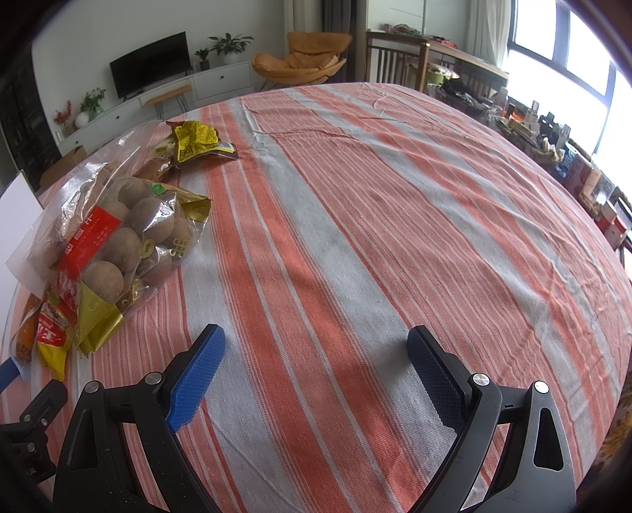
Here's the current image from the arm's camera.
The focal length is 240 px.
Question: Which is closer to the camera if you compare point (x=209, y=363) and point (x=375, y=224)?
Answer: point (x=209, y=363)

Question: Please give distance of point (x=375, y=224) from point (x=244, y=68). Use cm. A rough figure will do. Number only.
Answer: 269

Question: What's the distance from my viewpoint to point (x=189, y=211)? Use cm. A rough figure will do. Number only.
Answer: 15

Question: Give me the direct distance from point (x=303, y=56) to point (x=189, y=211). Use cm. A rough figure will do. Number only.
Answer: 219

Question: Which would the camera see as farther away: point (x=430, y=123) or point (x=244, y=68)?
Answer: point (x=244, y=68)

